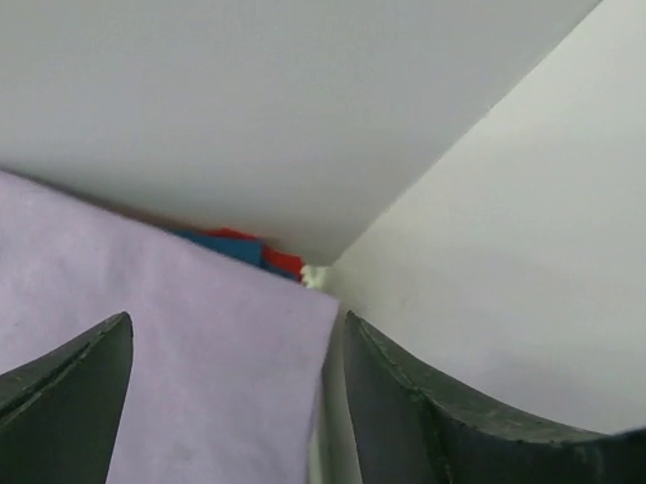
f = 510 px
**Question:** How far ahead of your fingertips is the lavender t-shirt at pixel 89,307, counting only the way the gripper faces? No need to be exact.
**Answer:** 8 cm

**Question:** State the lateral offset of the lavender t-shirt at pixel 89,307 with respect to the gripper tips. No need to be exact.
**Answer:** left: 8 cm

